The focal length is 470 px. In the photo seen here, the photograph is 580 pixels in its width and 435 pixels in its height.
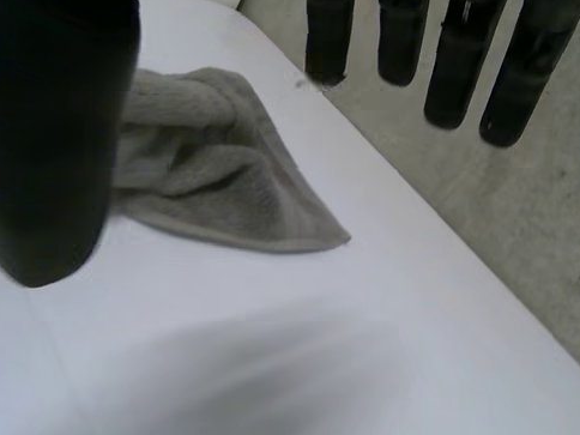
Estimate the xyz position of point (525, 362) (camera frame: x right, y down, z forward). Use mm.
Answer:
(260, 160, 502)

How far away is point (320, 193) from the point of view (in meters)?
0.555

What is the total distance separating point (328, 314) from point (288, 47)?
606 mm

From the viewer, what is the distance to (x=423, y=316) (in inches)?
18.65

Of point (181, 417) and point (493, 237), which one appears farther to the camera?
point (493, 237)

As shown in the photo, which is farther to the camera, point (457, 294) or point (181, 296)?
point (457, 294)

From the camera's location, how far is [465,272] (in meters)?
0.585

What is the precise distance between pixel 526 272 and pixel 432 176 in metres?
0.186

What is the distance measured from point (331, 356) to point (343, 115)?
49.5cm

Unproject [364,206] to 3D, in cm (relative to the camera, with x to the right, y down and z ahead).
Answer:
(9.4, -1.3, 58.7)

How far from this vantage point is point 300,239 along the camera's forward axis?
465mm

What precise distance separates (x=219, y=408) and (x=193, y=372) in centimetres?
2.9

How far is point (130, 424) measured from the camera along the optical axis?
0.880 feet

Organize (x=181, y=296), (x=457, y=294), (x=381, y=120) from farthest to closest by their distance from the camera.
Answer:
(x=381, y=120)
(x=457, y=294)
(x=181, y=296)

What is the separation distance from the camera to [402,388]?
386 millimetres

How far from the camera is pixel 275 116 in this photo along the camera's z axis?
0.646 m

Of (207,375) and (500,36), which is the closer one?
(207,375)

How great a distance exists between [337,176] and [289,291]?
24.0 centimetres

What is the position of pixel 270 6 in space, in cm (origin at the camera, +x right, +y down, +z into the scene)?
(-3.6, -39.7, 89.3)

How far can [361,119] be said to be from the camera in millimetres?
761

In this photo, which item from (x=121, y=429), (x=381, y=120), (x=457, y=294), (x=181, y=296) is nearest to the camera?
(x=121, y=429)

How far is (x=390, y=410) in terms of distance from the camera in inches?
14.30

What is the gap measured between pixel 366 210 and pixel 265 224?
0.180 metres
